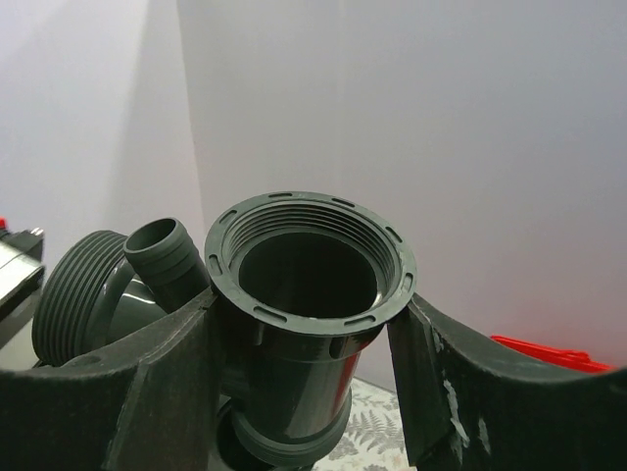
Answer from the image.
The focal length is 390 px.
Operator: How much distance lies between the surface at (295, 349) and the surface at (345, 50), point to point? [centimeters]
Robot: approx. 69.5 centimeters
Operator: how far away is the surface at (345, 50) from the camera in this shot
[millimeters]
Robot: approx. 693 millimeters
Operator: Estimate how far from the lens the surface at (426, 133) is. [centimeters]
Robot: approx. 67.2 centimeters
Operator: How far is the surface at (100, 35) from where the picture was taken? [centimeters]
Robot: approx. 70.4 centimeters
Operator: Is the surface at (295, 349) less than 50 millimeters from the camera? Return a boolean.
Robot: false
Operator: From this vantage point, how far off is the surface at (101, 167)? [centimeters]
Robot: approx. 75.3 centimeters
